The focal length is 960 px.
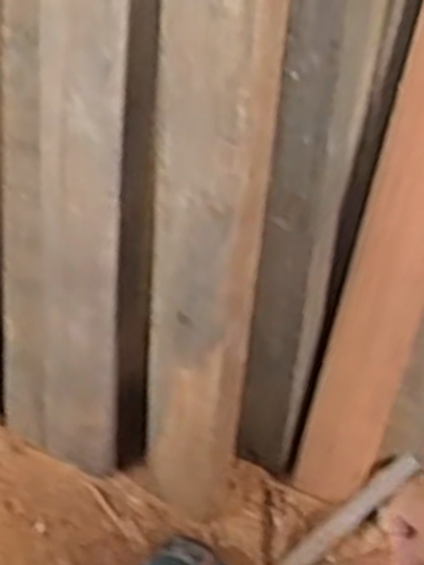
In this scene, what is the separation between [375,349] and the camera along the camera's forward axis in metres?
1.37

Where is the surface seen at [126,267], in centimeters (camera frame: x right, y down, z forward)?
(-11.4, -2.0, 127.9)

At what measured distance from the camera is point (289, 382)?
138.3 cm

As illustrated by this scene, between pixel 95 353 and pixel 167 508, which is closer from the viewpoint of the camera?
pixel 95 353

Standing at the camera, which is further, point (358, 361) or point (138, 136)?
point (358, 361)

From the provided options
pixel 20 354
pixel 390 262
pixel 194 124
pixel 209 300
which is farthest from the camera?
pixel 20 354

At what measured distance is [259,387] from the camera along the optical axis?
1.38 meters

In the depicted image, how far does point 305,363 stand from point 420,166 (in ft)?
1.05

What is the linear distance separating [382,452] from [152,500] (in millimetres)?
367

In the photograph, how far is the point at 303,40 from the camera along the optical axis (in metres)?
1.05

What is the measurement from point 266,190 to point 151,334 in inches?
11.24

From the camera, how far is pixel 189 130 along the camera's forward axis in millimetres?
1070

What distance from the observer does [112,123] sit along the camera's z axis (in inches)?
44.33

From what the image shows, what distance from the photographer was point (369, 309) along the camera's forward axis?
4.432 ft

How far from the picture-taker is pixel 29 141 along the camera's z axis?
1.28 meters

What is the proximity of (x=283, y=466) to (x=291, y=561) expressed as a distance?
0.472 ft

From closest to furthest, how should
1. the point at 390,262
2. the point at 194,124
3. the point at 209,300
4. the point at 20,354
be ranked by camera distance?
the point at 194,124 < the point at 209,300 < the point at 390,262 < the point at 20,354

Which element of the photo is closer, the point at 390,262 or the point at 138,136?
the point at 138,136

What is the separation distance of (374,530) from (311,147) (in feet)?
2.05

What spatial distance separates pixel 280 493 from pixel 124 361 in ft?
1.18

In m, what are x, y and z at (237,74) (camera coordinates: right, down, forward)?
(0.026, -0.212, 0.987)

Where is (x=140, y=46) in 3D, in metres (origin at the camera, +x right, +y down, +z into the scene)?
(-0.079, -0.262, 1.078)

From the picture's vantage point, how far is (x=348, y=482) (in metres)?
1.49
